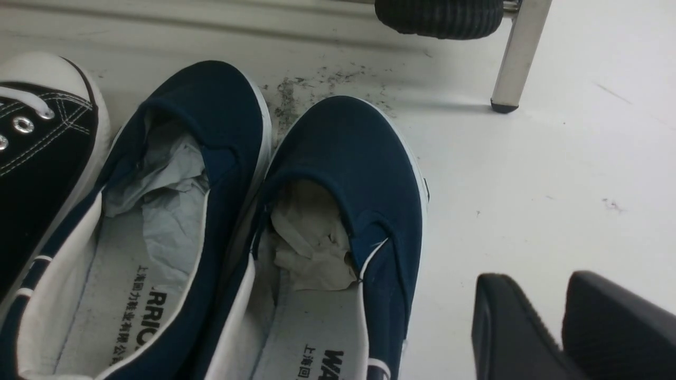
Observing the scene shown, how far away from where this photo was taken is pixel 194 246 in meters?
0.24

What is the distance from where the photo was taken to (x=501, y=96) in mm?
384

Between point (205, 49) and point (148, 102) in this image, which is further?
point (205, 49)

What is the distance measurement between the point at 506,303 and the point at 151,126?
0.20 m

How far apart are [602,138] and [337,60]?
234 millimetres

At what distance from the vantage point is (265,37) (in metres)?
0.47

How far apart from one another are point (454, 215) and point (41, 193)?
233mm

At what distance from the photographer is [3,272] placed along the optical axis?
20.9 centimetres

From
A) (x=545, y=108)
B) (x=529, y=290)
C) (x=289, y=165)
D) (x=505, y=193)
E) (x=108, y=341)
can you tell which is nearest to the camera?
(x=289, y=165)

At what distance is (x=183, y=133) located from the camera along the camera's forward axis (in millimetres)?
234

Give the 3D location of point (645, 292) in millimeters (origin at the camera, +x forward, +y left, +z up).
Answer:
(271, -167, -53)

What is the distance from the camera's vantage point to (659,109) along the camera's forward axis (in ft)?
1.35

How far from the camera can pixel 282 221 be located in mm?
234

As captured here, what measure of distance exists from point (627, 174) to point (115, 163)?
335mm

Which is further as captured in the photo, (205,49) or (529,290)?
(205,49)

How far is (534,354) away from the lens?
0.275 ft

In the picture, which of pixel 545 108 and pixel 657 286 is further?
pixel 545 108

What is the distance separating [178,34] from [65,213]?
26.9cm

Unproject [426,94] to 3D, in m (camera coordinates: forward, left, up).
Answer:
(0.411, -0.067, 0.089)

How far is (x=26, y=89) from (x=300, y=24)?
0.28 m

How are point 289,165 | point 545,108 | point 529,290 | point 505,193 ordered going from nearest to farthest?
point 289,165, point 529,290, point 505,193, point 545,108

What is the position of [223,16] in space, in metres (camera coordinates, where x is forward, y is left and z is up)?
(0.498, 0.129, 0.189)

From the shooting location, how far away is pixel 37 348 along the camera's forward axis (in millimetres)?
173
